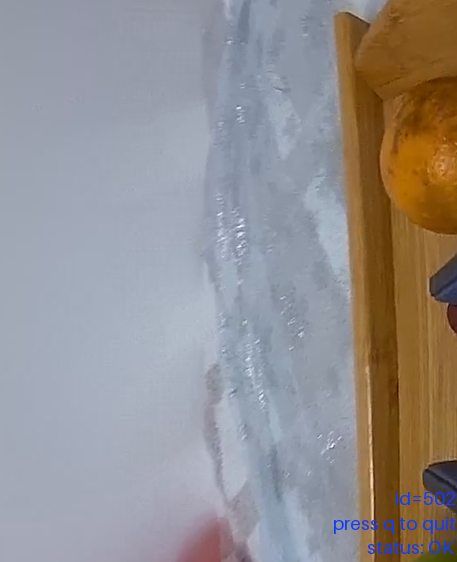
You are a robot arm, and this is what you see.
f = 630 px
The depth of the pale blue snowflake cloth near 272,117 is 41.9cm.
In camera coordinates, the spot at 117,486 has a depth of 61.7cm.
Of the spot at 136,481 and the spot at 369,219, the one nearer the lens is the spot at 369,219.
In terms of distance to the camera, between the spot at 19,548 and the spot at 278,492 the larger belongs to the spot at 19,548.
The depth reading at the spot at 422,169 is 18.7cm.
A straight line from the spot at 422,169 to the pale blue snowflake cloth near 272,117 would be 24.5cm long.
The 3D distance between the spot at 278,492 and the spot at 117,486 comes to 24.3cm.
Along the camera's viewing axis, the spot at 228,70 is 49.4cm out.
